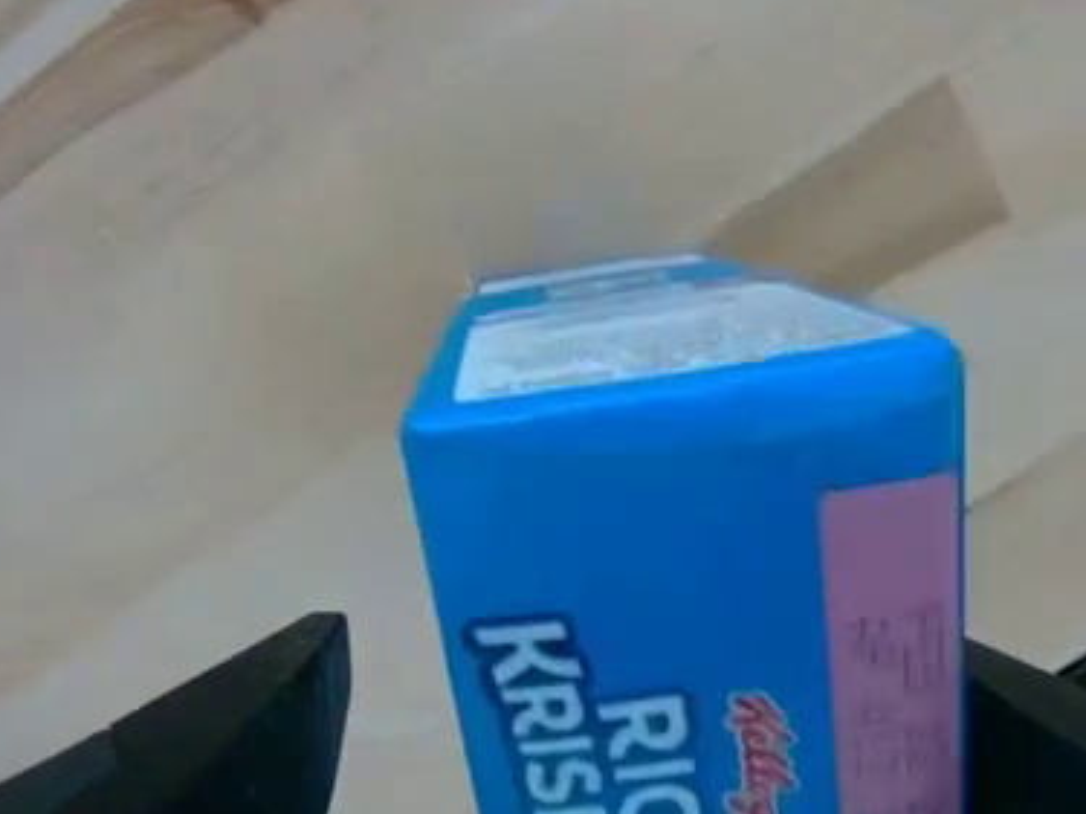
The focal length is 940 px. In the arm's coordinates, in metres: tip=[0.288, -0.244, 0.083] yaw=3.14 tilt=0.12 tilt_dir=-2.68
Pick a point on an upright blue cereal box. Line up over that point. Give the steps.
Upright blue cereal box: pixel (693, 595)
Going straight down, the gripper lands at: (626, 661)
Offset right in the image: about 0.000 m
Offset up in the image: about 0.020 m
Image right, in the arm's axes = (cos(yaw), sin(yaw)) = (cos(3.14), sin(3.14)) = (-1.000, 0.002)
Image up, in the arm's axes = (-sin(yaw), cos(yaw)) = (-0.002, -1.000)
Move = offset right * image right + offset up * image up = 0.000 * (-1.000, 0.002) + 0.020 * (-0.002, -1.000) = (0.000, -0.020) m
New position = tip + move = (0.288, -0.244) + (0.000, -0.020) = (0.288, -0.264) m
Length of the move = sqrt(0.000^2 + (-0.020)^2) = 0.02000 m
Lined up before the move (within 0.02 m)? 0.02000 >= 0.02, so no
